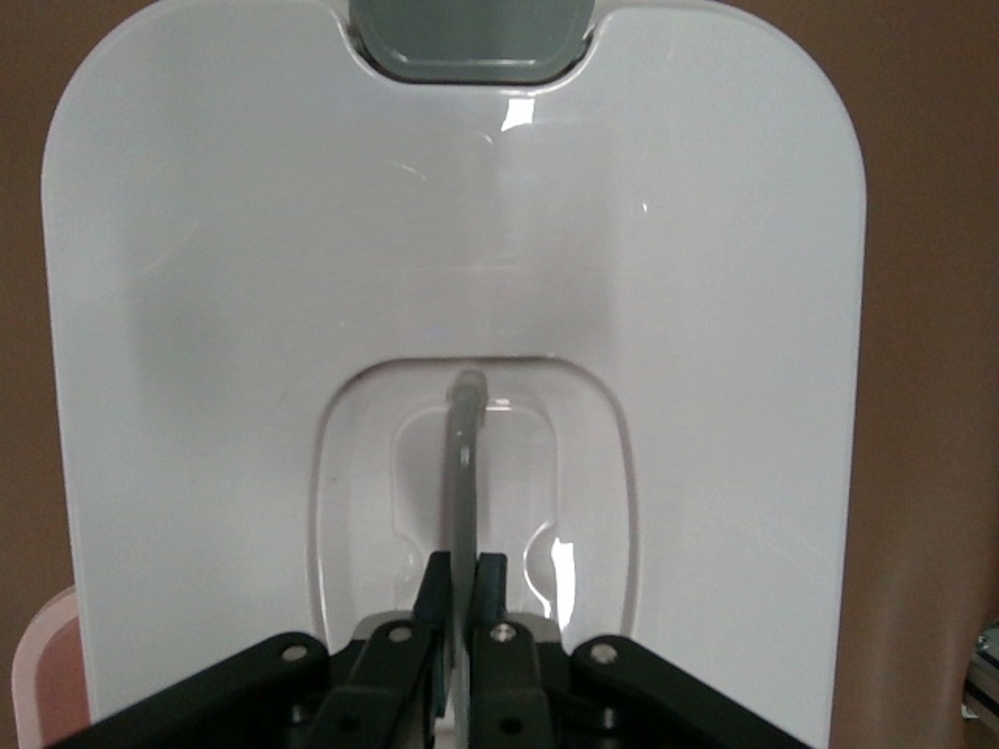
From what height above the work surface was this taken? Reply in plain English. The camera is at 0.391 m.
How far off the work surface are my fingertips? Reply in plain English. I'd estimate 0.239 m.
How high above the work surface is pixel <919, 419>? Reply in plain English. It's 0.000 m up.
